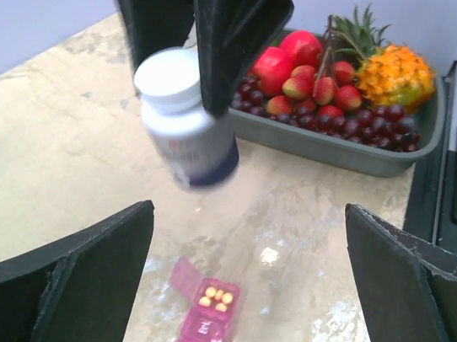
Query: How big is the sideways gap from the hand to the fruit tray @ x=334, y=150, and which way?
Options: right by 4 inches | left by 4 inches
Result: right by 4 inches
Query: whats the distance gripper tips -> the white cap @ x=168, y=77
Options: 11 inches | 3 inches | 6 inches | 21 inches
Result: 3 inches
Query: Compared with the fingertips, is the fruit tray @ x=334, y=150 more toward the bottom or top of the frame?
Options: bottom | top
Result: top
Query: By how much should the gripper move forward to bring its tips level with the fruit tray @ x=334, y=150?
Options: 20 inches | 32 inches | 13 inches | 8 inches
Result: 8 inches
